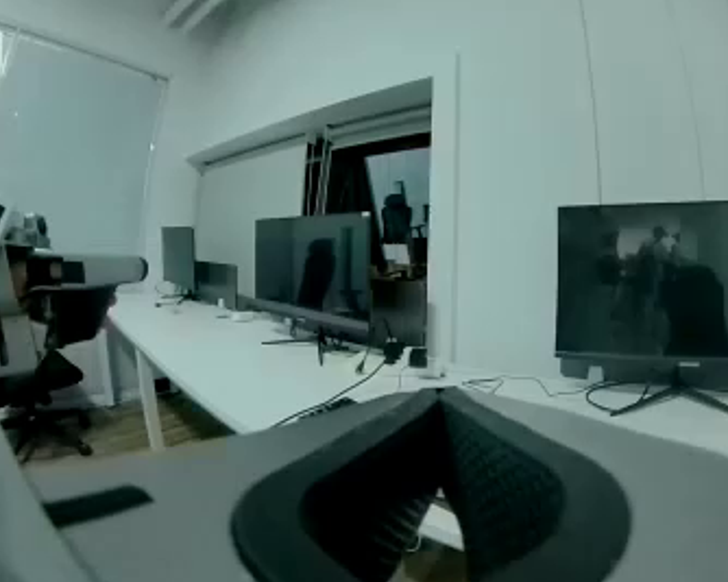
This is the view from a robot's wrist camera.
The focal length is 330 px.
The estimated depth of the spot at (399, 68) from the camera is 1.157 m.
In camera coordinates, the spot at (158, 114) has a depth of 2.221 m.
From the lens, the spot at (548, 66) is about 0.795 m away.
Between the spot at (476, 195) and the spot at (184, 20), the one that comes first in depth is the spot at (476, 195).
